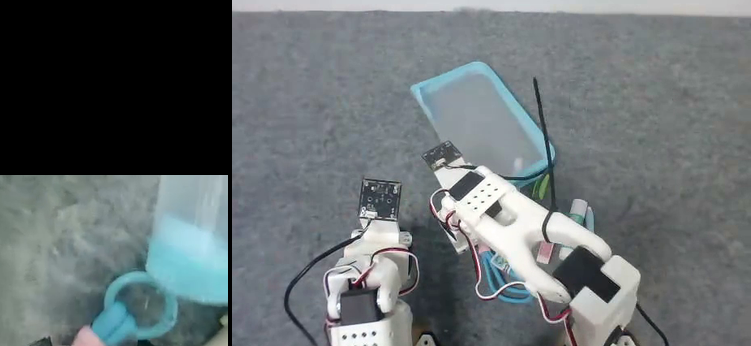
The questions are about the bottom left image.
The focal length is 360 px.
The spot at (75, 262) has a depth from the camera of 11.5 centimetres.
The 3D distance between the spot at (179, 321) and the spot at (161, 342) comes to 1.0 centimetres.
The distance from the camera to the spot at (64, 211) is 10.9 centimetres.
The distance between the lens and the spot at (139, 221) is 11.2 centimetres.
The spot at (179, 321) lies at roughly 12.4 centimetres from the camera.
